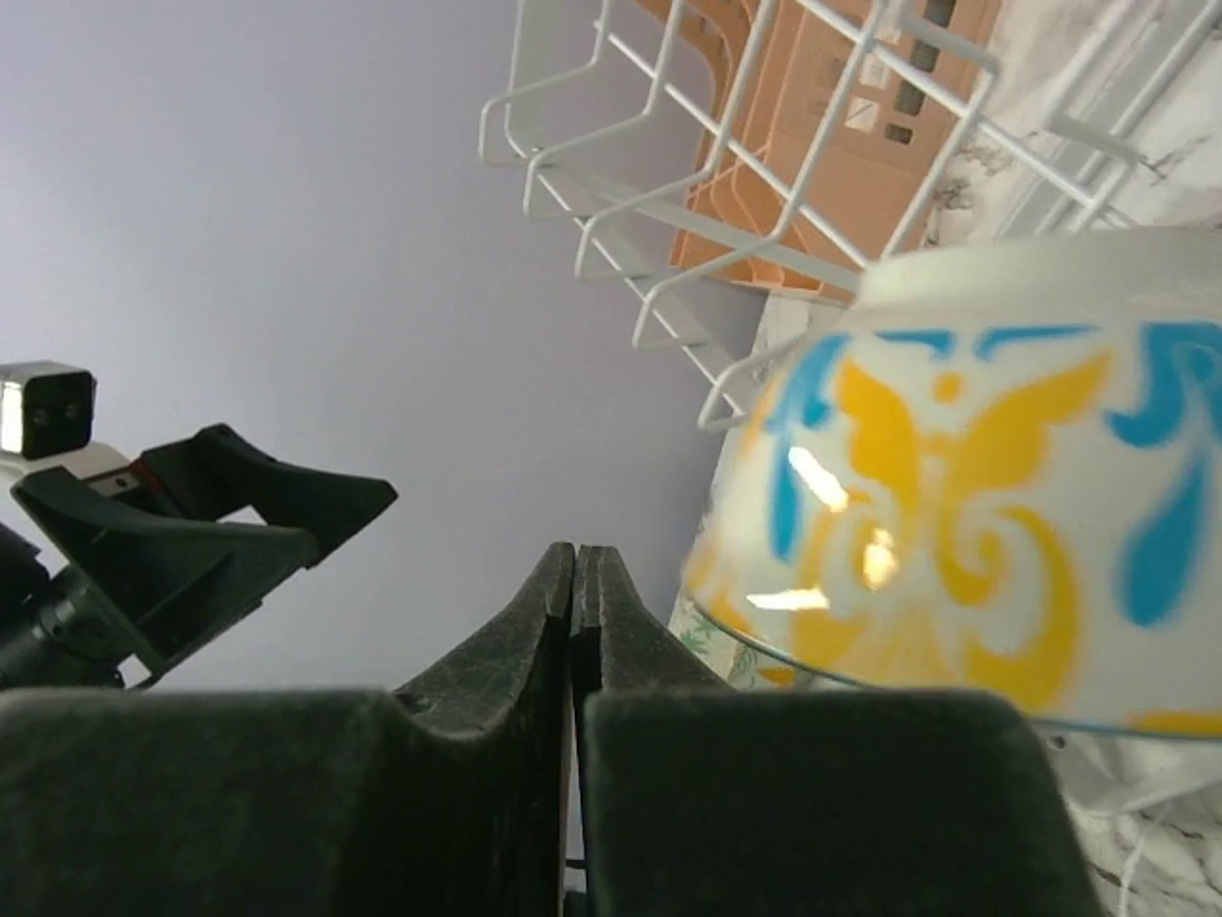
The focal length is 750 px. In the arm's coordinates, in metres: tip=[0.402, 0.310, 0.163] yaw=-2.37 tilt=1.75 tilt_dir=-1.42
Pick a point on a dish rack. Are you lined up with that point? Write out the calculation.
Dish rack: at (1135, 39)
Going straight down, the gripper lands: right of the picture
Error right in the picture ≈ 0.181 m, ignoring height (the point only appears left of the landing spot because of the viewpoint)
Error up in the picture ≈ 0.134 m
Picture right, in the arm's axes = (cos(yaw), sin(yaw)) = (cos(-2.37), sin(-2.37)) = (-0.717, -0.697)
Picture up, in the arm's axes = (-sin(yaw), cos(yaw)) = (0.697, -0.717)
Move = error right · picture right + error up · picture up = 0.181 · (-0.717, -0.697) + 0.134 · (0.697, -0.717) = (-0.036, -0.222) m
New position = tip + move = (0.402, 0.310) + (-0.036, -0.222) = (0.366, 0.088) m
Length of the move = √((-0.036)² + (-0.222)²) = 0.225 m
Lined up (within 0.02 m)? 0.225 ≥ 0.02, so no
